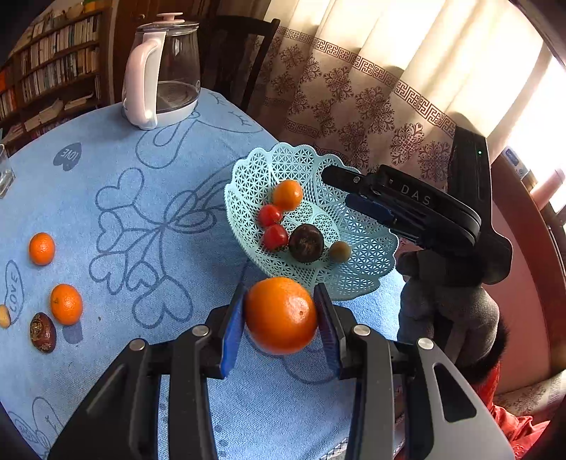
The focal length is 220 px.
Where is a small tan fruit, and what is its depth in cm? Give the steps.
Position in the image: (340, 250)
Endpoints: (331, 260), (348, 244)
Apparent span = sqrt((348 - 331)**2 + (260 - 244)**2) = 23 px
Physical span ~ 2.8 cm
Distance = focal length * physical span / apparent span = 220 * 2.8 / 23 = 26.8 cm
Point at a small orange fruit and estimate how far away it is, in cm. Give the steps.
Position in the image: (287, 194)
Endpoints: (278, 208), (298, 181)
Apparent span = sqrt((298 - 278)**2 + (208 - 181)**2) = 34 px
Physical span ~ 4.1 cm
Distance = focal length * physical span / apparent span = 220 * 4.1 / 34 = 26.5 cm
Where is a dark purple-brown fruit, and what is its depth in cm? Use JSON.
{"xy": [306, 242], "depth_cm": 23.7}
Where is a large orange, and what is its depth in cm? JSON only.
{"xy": [281, 315], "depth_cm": 9.3}
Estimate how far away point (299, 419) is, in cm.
14.9
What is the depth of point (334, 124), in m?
0.709
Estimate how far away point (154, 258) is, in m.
0.197
